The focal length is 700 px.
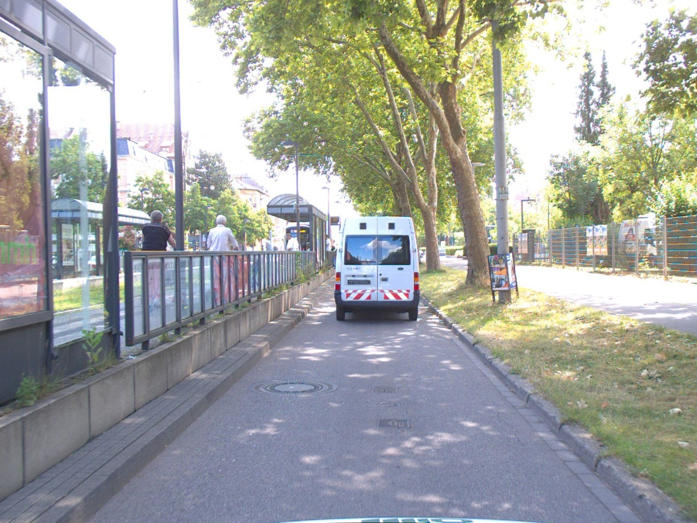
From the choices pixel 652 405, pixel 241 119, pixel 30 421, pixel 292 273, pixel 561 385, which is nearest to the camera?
pixel 30 421

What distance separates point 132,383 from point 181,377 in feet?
5.21

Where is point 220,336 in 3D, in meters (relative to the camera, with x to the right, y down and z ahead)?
(-1.75, 0.98, 9.72)

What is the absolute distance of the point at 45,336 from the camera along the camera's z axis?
5073 mm

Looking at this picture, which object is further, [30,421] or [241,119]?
[241,119]

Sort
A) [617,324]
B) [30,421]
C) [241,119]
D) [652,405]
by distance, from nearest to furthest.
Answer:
[30,421] < [652,405] < [617,324] < [241,119]

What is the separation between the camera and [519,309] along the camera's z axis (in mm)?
16067

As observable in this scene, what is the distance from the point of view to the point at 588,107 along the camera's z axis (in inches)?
1826

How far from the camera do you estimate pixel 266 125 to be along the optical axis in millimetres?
41545

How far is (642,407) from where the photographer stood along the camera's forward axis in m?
6.23

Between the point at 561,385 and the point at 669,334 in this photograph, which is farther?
the point at 669,334

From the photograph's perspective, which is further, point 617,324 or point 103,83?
point 617,324

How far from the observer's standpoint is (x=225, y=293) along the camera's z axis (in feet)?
35.1

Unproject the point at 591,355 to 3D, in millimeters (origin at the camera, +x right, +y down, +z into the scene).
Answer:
(3284, 1216, 9384)

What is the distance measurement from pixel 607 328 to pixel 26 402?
9558 millimetres

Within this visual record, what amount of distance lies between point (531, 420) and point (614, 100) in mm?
28032

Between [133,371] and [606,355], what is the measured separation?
20.2 ft

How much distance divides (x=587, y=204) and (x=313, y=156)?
18.8m

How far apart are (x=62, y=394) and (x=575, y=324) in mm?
9635

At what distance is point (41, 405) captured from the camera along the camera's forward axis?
460cm

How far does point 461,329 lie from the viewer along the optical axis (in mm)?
13515

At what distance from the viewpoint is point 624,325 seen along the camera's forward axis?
37.0 feet

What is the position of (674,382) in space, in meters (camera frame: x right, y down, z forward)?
(3.48, 1.22, 7.38)
